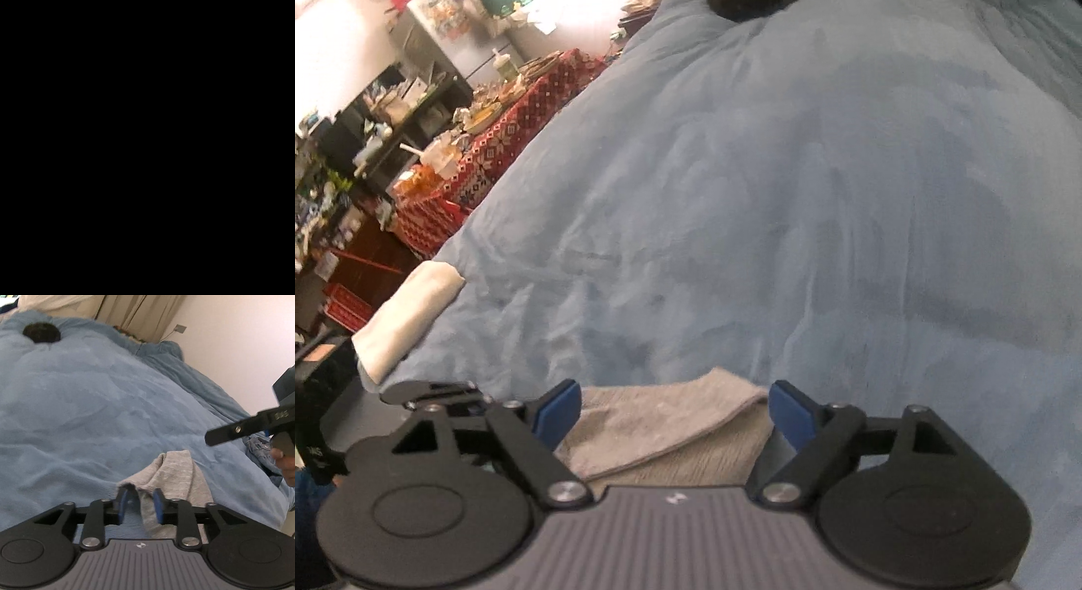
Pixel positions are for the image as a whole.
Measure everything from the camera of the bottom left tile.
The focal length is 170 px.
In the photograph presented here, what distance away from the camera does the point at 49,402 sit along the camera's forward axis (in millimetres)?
297

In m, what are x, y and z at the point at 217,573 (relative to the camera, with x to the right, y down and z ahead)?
(0.024, 0.043, 0.040)

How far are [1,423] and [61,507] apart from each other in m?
0.251

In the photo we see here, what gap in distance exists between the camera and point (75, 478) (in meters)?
0.207

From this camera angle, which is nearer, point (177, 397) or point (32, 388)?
point (32, 388)

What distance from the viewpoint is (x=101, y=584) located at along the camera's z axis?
1.35 inches

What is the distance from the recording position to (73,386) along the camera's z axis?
0.364 m

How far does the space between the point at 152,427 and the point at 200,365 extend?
1.158 m

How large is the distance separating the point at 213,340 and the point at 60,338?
1168mm

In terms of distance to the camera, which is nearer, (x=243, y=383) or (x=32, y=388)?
(x=32, y=388)

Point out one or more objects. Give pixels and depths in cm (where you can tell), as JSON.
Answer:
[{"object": "blue blanket", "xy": [73, 408], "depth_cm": 31.0}, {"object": "grey garment", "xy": [171, 474]}]

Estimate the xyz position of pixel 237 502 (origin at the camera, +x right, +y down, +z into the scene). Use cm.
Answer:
(17.5, 11.3, 27.9)

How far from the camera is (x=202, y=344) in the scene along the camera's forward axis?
123.6cm

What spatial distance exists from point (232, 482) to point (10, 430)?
42.9cm

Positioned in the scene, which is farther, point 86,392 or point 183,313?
point 183,313

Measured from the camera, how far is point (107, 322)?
1.327 m

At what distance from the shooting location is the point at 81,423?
29.2 centimetres

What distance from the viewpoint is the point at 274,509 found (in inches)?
12.03
